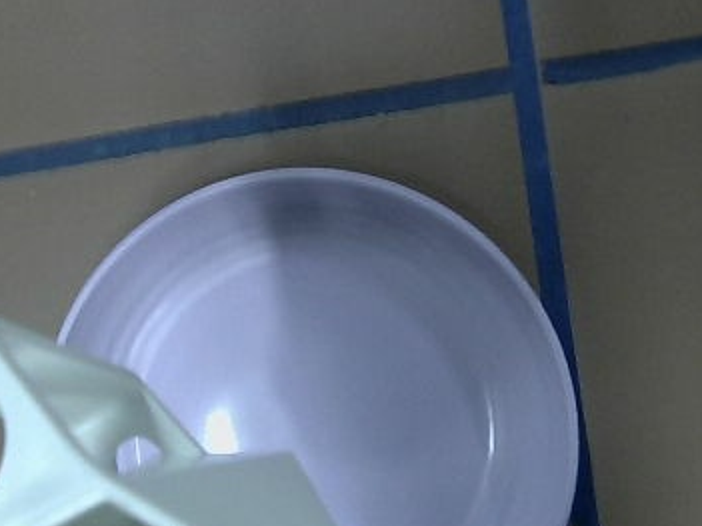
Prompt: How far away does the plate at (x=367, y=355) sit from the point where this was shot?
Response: 36 cm

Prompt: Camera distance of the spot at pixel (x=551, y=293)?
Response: 36 cm

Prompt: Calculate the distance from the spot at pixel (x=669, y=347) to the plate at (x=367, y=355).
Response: 12 cm

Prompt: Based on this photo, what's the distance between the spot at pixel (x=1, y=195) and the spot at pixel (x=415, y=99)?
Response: 17 cm

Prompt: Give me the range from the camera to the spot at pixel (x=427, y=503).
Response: 35 cm

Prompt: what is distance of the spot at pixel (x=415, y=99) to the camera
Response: 36 cm

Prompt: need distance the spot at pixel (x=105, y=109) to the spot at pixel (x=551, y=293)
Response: 19 cm

